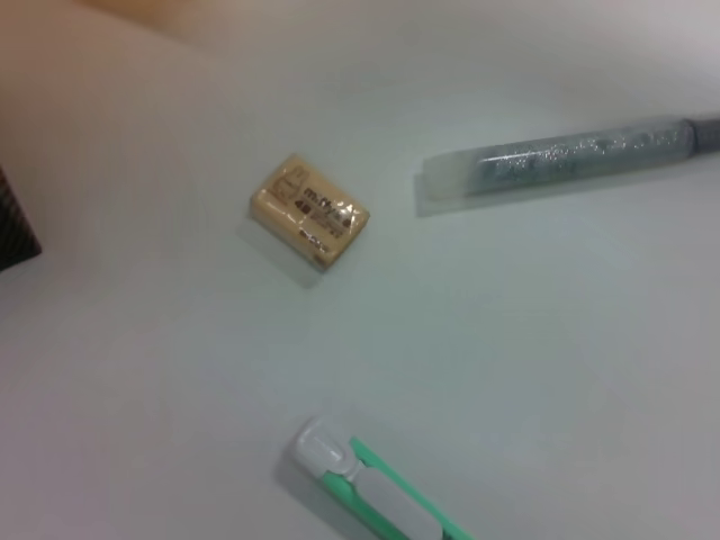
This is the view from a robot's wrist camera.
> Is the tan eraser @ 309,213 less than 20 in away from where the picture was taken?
yes
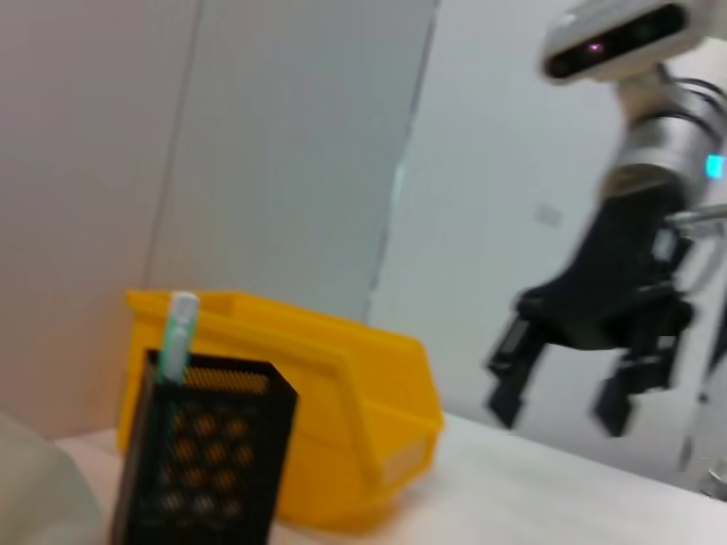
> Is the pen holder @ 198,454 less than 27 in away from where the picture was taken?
yes
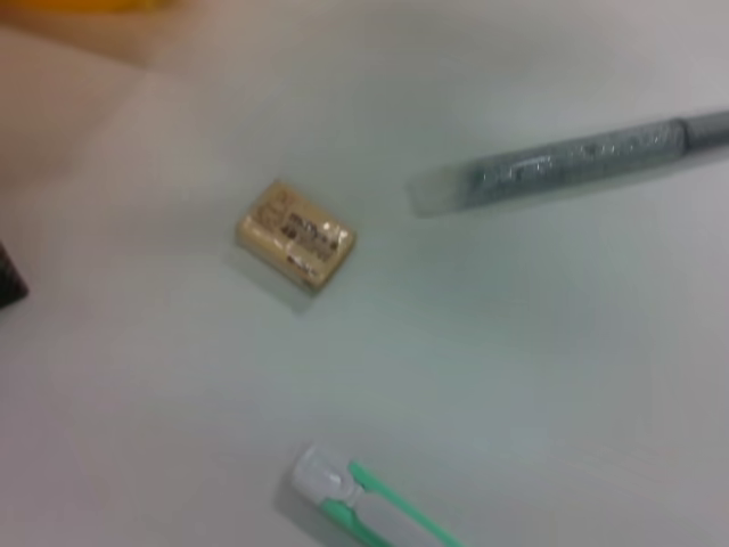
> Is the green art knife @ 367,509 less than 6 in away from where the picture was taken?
no
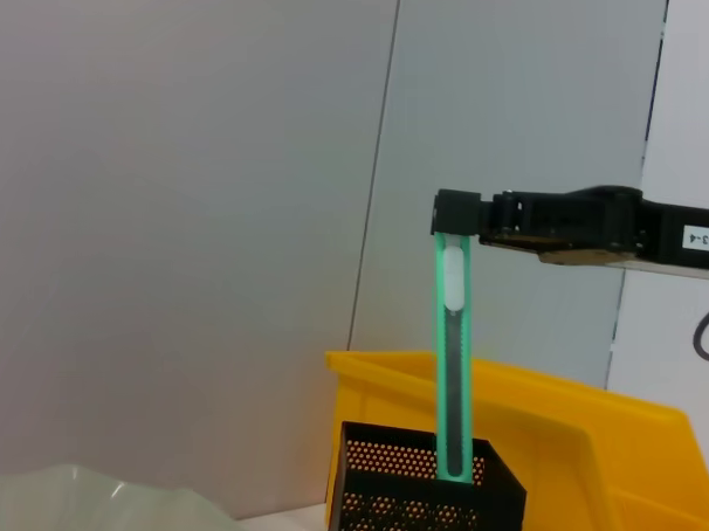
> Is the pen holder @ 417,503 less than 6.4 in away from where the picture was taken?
no
